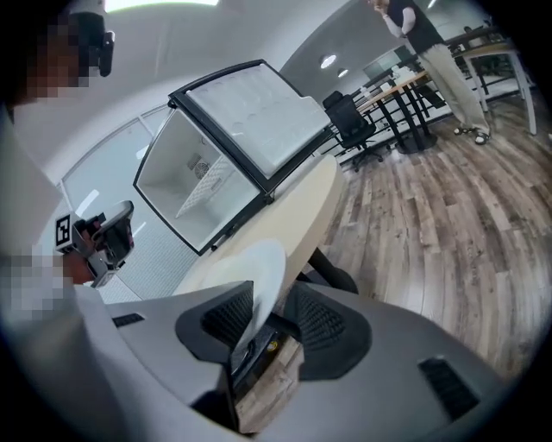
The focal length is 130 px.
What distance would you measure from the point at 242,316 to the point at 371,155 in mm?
2483

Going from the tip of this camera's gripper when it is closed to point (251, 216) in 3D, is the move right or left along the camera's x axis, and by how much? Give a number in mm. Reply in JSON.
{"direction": "left", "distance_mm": 84}

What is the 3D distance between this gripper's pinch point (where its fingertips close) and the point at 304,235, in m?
0.065

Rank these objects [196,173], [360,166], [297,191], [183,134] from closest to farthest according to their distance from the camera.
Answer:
[297,191] → [183,134] → [196,173] → [360,166]

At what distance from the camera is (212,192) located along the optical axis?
0.627 metres

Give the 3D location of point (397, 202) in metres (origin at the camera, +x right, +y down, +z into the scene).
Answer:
(1.008, -0.146, 0.848)

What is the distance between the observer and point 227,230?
1.548 feet

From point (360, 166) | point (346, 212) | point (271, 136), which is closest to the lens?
point (271, 136)

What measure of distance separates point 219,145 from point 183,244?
3.354 ft

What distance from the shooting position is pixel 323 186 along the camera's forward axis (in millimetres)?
210

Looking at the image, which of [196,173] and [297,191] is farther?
[196,173]

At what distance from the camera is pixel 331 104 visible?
1581mm

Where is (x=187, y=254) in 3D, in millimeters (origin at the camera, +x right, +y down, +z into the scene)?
(-771, 299, 990)

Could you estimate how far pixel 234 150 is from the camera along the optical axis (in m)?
0.319

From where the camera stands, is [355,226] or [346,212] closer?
[355,226]

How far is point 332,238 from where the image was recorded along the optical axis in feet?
3.751

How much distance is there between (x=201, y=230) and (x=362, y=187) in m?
1.633

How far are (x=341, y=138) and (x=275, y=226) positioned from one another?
2.357 metres

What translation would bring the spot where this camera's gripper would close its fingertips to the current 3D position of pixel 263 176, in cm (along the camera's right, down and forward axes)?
(-2.8, -17.5, 24.7)

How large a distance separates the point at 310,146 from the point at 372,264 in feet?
2.594

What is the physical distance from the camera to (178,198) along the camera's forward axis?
22.64 inches

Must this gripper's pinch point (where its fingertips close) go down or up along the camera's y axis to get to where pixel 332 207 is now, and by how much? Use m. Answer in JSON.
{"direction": "up", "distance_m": 0.070}

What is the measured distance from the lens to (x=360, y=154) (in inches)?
71.83

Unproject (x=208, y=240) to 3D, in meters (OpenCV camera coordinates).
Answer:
(-0.283, 0.086, 0.505)

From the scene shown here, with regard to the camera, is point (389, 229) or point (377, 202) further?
point (377, 202)

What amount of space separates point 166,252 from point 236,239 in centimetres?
97.5

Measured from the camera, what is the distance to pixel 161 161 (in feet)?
1.416
